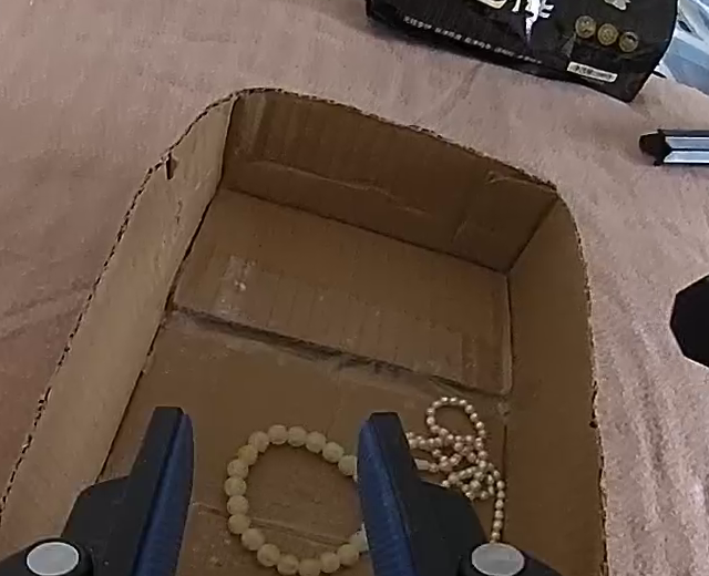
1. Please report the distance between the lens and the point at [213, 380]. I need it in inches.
10.4 inches
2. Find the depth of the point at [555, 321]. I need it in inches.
11.1 inches
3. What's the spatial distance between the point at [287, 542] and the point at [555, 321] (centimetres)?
14.1 centimetres
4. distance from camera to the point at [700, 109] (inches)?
21.4 inches
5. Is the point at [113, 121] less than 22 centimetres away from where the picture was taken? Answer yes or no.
No
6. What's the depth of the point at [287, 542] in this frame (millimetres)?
230 millimetres
